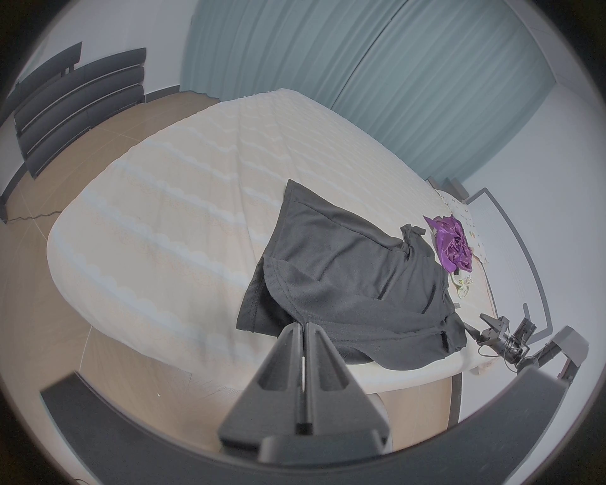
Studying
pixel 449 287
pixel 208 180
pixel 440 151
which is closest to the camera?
pixel 208 180

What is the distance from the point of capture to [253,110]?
1.458 feet

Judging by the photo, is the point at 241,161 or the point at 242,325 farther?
the point at 241,161

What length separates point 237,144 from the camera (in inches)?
12.20

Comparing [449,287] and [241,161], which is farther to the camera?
[449,287]

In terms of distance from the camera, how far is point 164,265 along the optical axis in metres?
0.152

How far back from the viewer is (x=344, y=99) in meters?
1.107

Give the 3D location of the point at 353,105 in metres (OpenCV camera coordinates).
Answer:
(0.453, -1.192, 1.133)

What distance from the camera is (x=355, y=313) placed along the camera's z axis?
0.215 metres

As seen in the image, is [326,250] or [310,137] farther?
[310,137]

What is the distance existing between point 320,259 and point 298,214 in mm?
82

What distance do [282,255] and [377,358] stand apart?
209mm

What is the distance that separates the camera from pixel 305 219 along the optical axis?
27.1cm

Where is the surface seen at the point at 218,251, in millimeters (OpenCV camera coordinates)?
(-104, 12, 192)

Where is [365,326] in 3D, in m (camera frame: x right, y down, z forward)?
(0.092, 0.123, 0.214)

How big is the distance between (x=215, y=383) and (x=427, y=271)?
51.9cm

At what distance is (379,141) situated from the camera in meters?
1.338

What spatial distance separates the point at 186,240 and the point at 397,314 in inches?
13.62

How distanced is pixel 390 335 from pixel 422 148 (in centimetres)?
188.4

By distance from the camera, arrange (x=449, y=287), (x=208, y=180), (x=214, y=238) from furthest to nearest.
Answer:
(x=449, y=287) → (x=208, y=180) → (x=214, y=238)

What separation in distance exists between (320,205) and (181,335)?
288mm

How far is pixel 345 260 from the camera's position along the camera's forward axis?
0.883ft

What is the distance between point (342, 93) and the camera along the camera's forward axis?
1.067 meters
